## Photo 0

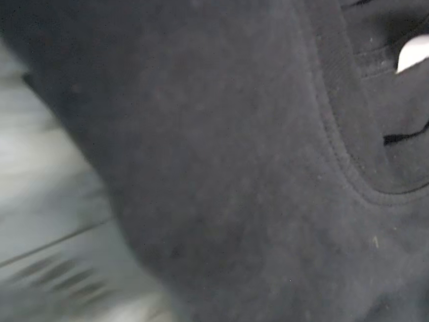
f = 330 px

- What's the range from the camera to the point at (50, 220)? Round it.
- 11 cm
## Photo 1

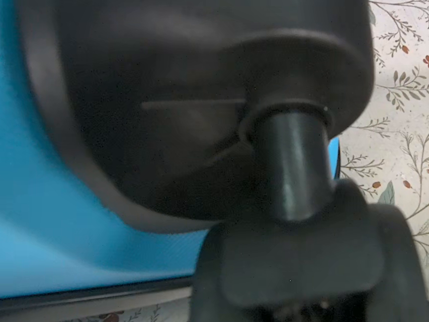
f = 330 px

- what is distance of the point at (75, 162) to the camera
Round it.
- 8 cm
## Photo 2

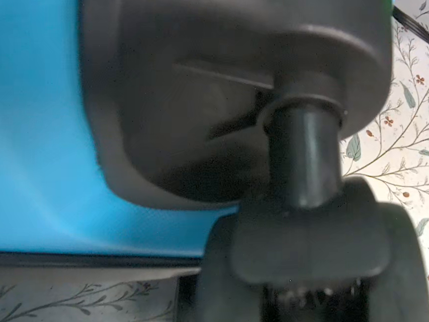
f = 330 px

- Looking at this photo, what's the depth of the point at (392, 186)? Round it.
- 30 cm
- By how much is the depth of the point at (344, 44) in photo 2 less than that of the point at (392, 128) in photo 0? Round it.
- 6 cm
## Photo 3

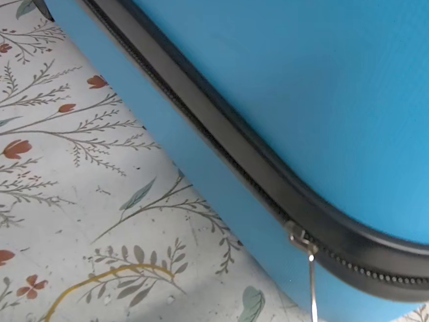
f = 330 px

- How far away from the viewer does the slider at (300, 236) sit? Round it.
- 10 cm
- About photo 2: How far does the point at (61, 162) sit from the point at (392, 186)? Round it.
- 31 cm
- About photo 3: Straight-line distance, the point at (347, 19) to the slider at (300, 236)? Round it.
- 7 cm
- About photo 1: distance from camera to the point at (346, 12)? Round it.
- 6 cm
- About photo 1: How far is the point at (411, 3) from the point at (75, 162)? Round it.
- 42 cm
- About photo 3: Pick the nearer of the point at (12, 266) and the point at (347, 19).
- The point at (347, 19)
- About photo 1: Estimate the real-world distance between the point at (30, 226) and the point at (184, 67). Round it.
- 6 cm
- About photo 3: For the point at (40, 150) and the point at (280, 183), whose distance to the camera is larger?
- The point at (40, 150)
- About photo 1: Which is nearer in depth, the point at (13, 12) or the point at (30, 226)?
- The point at (13, 12)
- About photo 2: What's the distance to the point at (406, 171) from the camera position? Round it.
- 31 cm
